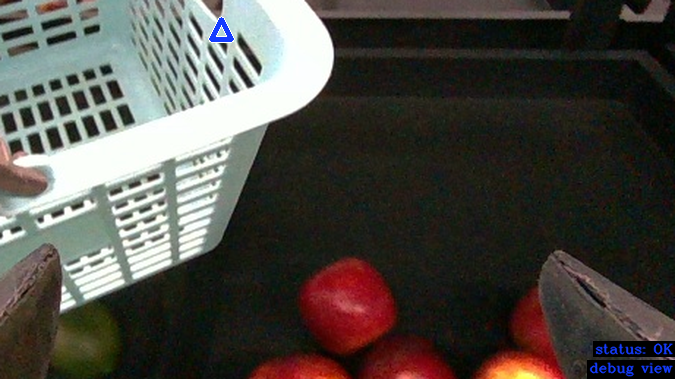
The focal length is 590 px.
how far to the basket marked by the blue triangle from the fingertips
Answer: About 20.9 cm
